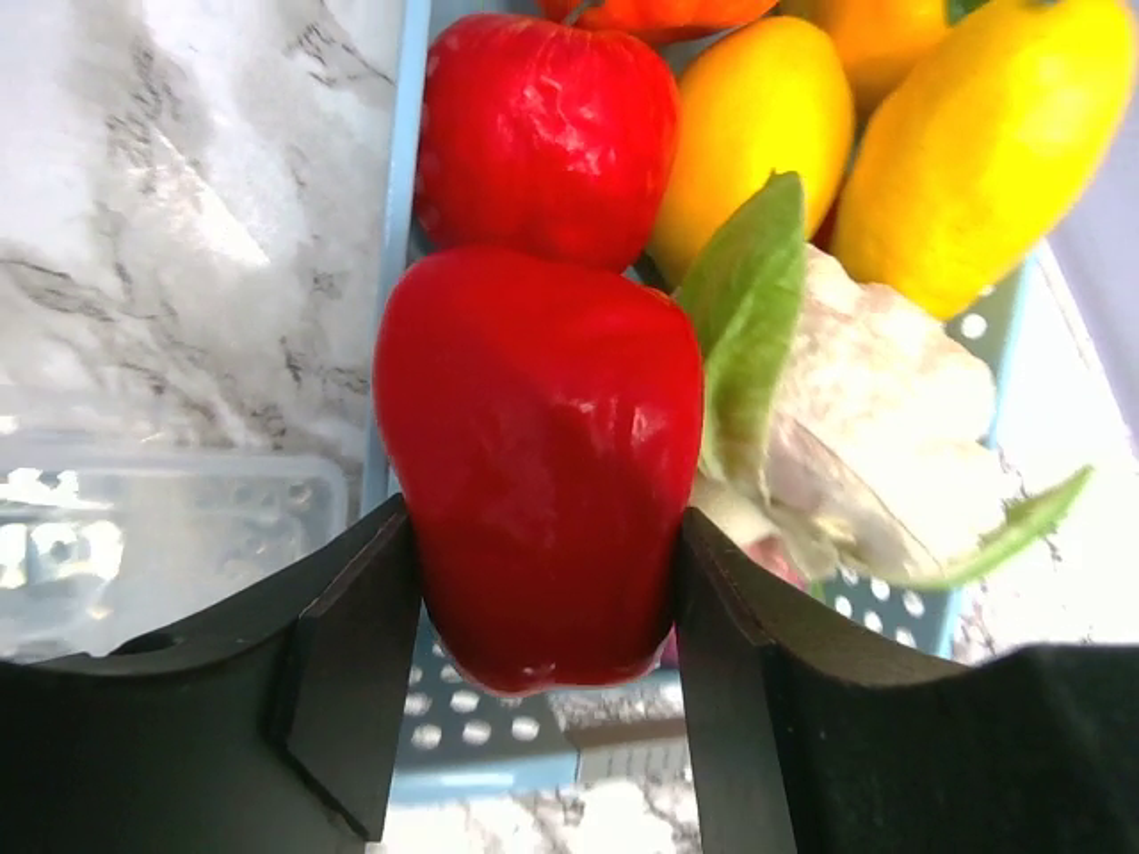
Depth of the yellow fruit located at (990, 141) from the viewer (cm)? About 17.7 centimetres.
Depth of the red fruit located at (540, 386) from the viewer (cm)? About 11.5 centimetres.
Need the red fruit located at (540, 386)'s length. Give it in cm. About 8.1 centimetres.
